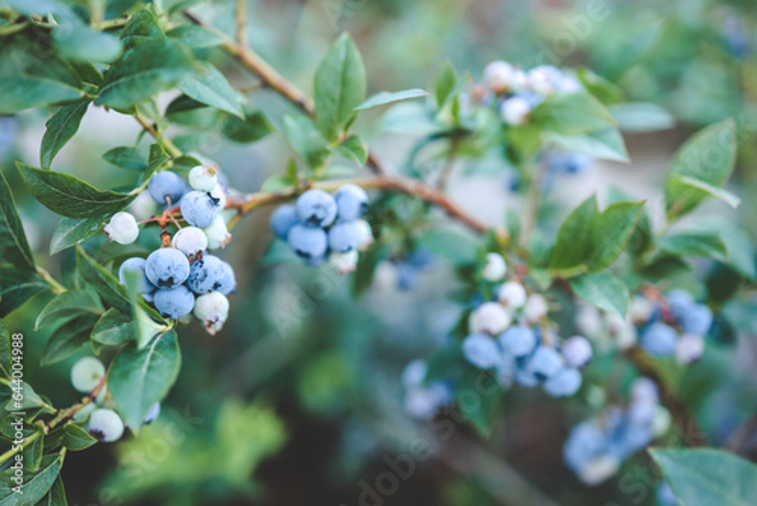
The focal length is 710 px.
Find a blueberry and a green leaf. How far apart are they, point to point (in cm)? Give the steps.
Blueberry: at (167, 268), depth ≈ 22.6 cm
Green leaf: at (71, 194), depth ≈ 23.6 cm
Gap in the image plane ≈ 4.2 cm
Depth gap = 23.6 − 22.6 = 1.0 cm
Total distance = √(gap in the image plane² + depth gap²) = √(4.2² + 1.0²) = 4.3 cm
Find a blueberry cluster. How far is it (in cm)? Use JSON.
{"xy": [186, 250], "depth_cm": 23.3}
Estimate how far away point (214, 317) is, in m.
0.239
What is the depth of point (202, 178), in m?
0.240
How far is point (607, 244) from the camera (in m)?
0.292
